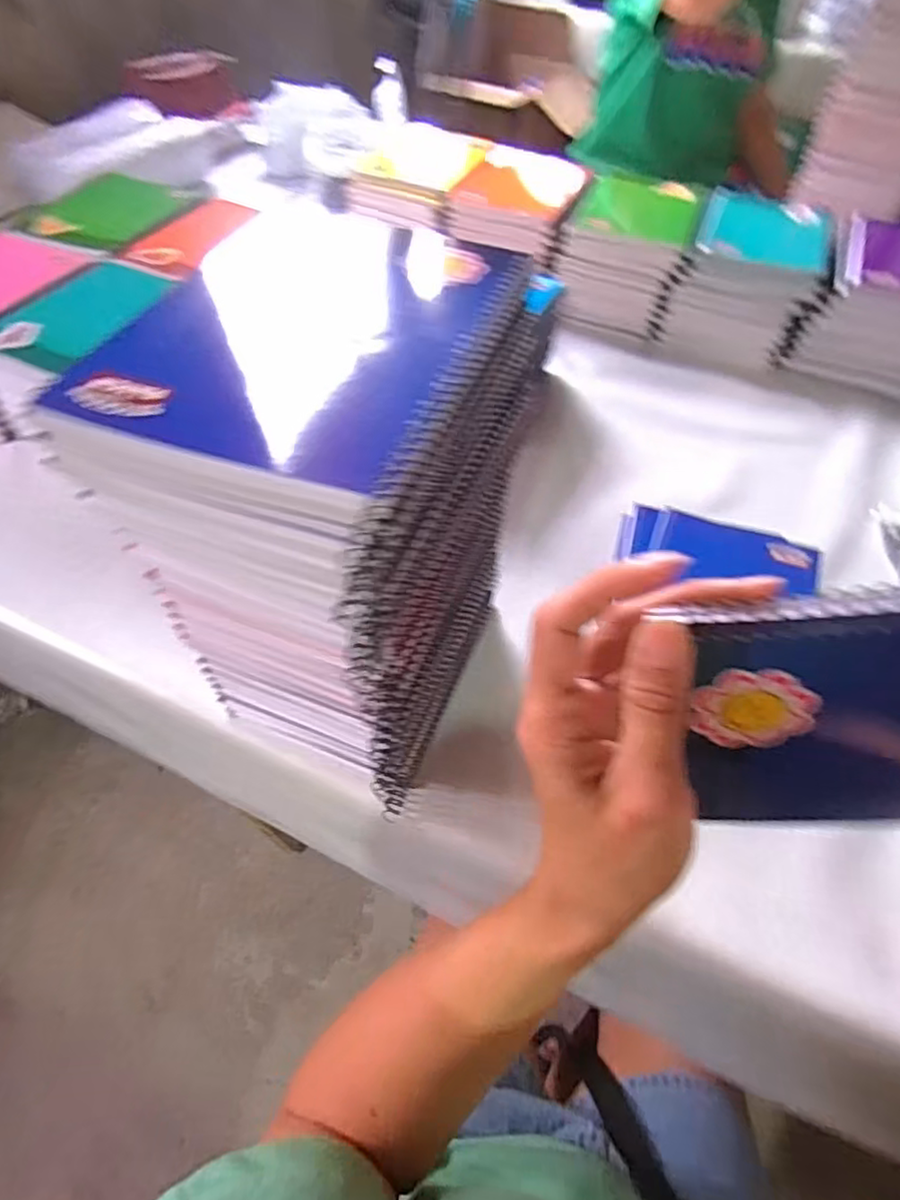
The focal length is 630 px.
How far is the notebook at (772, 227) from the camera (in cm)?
81.4
